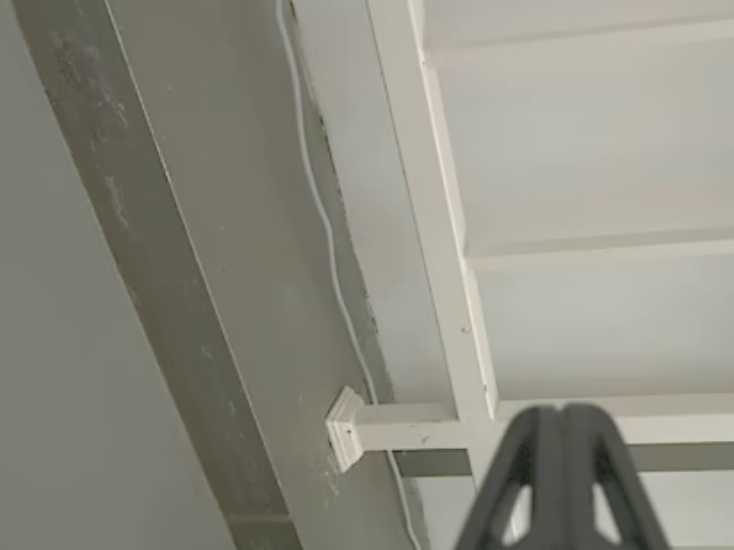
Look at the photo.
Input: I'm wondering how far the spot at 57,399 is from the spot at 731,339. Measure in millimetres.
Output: Best guess: 781 millimetres.
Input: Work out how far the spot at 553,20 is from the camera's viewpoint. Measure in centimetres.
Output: I'd estimate 96.5 centimetres.
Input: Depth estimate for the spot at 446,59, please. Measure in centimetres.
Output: 76.0 centimetres.
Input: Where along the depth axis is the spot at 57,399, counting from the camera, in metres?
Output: Maybe 0.703 metres.
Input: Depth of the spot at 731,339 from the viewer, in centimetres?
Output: Somewhere near 106.0 centimetres.
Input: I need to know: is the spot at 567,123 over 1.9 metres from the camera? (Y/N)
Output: N
